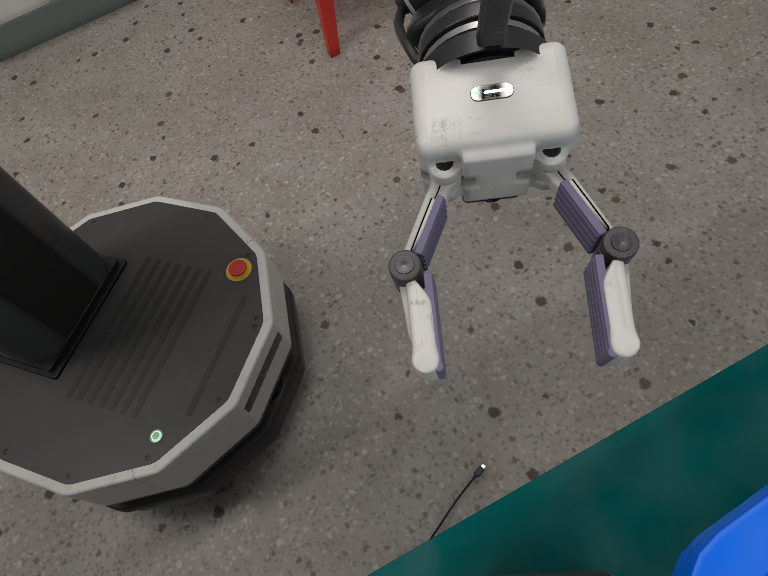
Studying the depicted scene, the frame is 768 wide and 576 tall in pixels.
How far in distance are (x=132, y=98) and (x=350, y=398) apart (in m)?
1.19

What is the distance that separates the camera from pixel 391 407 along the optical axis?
3.571ft

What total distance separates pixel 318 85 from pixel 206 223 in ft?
2.30

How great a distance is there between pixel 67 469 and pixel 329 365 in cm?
49.0

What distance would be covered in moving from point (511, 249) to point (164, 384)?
744mm

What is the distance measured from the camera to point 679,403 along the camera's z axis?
0.29 m

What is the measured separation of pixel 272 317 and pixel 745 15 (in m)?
1.44

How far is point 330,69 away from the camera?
160.0cm

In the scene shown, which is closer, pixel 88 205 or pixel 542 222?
pixel 542 222

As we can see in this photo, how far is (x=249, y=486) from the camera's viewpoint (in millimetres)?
1059

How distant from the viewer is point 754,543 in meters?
0.17

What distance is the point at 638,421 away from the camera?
0.943 feet

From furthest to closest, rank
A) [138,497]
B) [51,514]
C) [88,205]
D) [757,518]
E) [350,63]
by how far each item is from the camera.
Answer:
[350,63]
[88,205]
[51,514]
[138,497]
[757,518]

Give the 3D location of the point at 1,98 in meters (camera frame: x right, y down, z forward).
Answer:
(-1.224, -0.606, 1.790)

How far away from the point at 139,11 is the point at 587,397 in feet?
6.16

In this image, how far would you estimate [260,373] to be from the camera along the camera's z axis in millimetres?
924

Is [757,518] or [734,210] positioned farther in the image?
[734,210]

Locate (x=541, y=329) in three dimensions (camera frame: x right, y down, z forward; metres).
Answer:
(0.314, 0.083, 1.116)

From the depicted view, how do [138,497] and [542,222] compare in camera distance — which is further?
[542,222]

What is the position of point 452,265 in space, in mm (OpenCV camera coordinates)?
(149, -49, 1221)

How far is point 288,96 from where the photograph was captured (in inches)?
61.93

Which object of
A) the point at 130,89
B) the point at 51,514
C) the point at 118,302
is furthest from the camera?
the point at 130,89

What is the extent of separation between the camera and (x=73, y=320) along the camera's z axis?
3.155 ft
